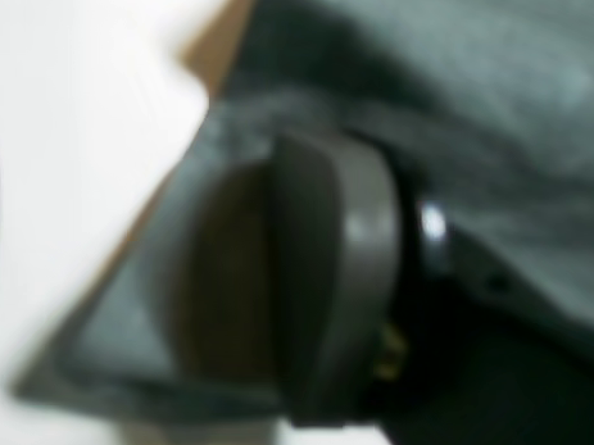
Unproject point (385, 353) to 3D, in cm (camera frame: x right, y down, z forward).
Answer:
(1.0, 1.6, 8.9)

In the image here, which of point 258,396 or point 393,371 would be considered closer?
point 393,371

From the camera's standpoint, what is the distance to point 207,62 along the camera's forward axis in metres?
0.131

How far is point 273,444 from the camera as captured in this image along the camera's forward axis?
127 millimetres

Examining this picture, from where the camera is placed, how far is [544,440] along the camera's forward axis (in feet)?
0.240

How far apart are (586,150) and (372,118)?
0.035 meters

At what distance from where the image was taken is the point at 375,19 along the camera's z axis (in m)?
0.125

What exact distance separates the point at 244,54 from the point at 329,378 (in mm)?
65

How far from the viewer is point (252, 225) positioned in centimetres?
12.8

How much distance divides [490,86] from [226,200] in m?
0.048

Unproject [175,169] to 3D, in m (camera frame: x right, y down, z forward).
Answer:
(-0.023, -0.010, 0.128)

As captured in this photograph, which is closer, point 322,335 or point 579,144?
point 322,335

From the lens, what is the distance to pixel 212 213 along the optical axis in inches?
5.02

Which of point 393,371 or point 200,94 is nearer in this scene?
point 393,371

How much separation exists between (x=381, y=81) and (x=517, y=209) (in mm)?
32

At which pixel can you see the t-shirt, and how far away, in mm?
(590, 5), 139 mm

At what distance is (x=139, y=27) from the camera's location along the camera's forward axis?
12.9cm

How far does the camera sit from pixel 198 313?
125 millimetres
